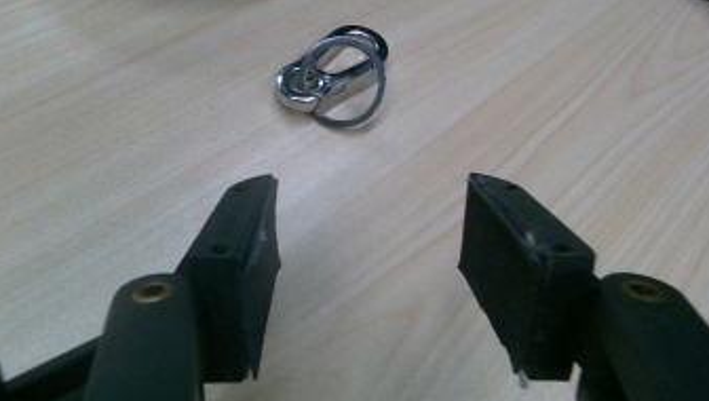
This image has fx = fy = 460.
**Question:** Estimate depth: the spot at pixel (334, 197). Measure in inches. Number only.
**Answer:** 5.8

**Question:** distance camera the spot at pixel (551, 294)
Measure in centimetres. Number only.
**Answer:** 7.4

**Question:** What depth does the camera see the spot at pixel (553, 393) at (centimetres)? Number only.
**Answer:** 14.2

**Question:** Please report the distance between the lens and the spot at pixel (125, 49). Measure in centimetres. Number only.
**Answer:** 15.0

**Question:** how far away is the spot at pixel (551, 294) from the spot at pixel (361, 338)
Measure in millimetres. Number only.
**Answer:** 71

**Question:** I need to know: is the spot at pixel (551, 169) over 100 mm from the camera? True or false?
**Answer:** True.

